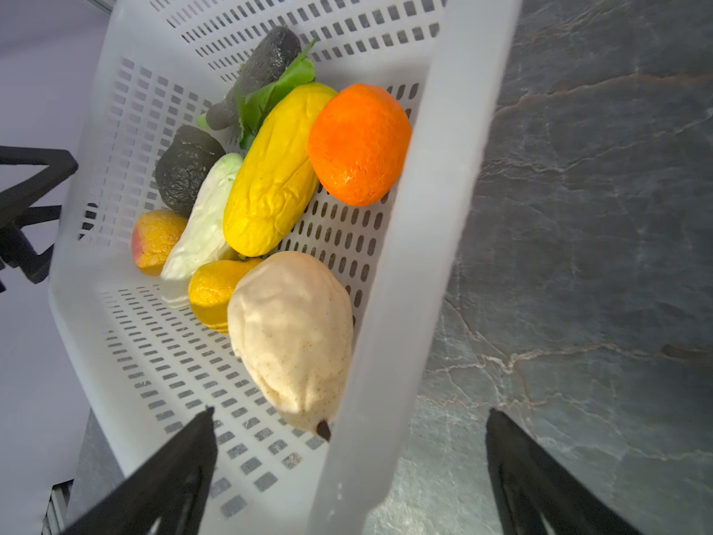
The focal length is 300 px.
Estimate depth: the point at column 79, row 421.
Approximately 487 mm.

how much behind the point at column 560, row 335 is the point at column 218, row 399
Approximately 21 mm.

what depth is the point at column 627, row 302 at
Approximately 124 mm.

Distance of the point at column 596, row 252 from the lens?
Approximately 132 mm.

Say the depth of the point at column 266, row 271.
Approximately 154 mm.

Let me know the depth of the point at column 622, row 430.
Approximately 122 mm.

